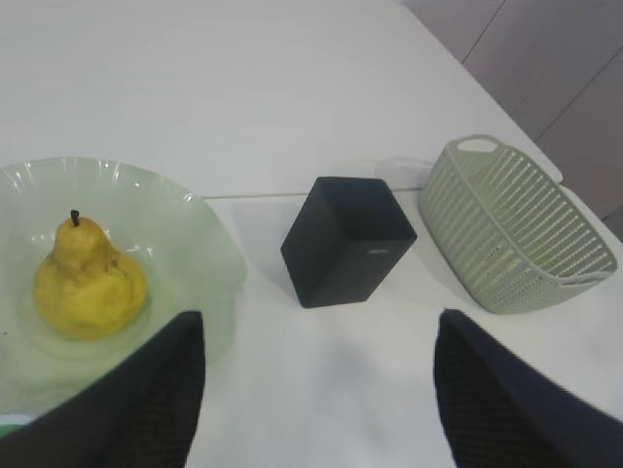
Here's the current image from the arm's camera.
Query: The spot at <196, 25> is how far from the camera?
Result: About 0.722 m from the camera.
Query: How far away from the viewer does the spot at <613, 338> sit?
Result: It's 0.578 m away.
Query: If you measured straight from the spot at <310, 442> to the spot at <194, 369> with a ruler, what would you get?
Result: Roughly 0.287 m.
Query: Tell me: the spot at <535, 166> or the spot at <179, 417>, which is nearer the camera?
Result: The nearer one is the spot at <179, 417>.
Query: Camera-to-spot at <310, 442> range?
Result: 0.361 m or so.
Query: By what amount is the spot at <194, 369> deeper than the spot at <90, 426>?
Result: About 0.038 m further away.
